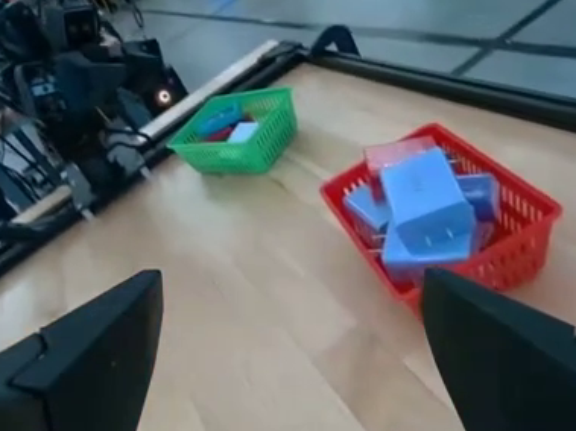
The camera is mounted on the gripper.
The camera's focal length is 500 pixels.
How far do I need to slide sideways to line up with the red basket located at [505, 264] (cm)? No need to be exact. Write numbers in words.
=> Fifteen centimetres right.
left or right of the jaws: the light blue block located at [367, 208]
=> Right.
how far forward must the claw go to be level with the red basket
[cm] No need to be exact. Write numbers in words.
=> Eighteen centimetres.
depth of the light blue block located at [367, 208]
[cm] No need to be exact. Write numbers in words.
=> Thirty-nine centimetres.
